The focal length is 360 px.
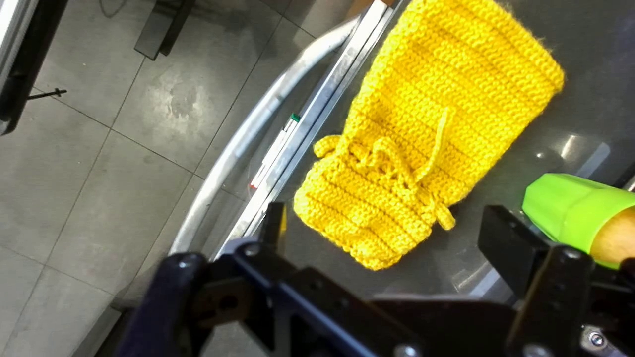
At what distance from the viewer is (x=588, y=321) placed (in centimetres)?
11.1

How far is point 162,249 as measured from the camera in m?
1.390

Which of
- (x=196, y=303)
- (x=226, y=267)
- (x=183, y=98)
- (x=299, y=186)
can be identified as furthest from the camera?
(x=183, y=98)

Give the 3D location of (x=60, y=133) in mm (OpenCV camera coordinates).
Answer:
(-867, -153, 1224)

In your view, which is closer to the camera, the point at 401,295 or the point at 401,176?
the point at 401,176

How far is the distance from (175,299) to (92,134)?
135.9 cm

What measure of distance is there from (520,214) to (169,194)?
3.842 feet

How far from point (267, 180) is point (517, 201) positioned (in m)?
0.290

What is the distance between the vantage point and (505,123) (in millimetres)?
365

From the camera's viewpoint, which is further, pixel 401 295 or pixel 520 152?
pixel 401 295

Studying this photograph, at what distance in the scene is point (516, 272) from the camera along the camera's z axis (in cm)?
13.4

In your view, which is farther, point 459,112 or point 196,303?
point 459,112

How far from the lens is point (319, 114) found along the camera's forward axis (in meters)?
0.412

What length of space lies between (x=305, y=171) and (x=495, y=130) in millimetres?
198

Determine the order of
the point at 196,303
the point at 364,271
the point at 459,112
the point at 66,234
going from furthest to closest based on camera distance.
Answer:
the point at 66,234 > the point at 364,271 > the point at 459,112 > the point at 196,303

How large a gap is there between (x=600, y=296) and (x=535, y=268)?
19 millimetres

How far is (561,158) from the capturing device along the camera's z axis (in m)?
0.408

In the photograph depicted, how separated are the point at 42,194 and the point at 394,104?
1430mm

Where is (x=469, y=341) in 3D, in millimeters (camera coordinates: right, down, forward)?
(34, 37, 82)

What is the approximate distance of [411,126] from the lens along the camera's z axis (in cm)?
35.7

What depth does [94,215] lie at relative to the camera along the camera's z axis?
1336mm

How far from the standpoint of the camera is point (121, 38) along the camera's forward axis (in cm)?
112.5

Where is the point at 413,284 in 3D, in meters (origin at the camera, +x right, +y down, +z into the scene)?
(0.117, 0.131, 0.450)
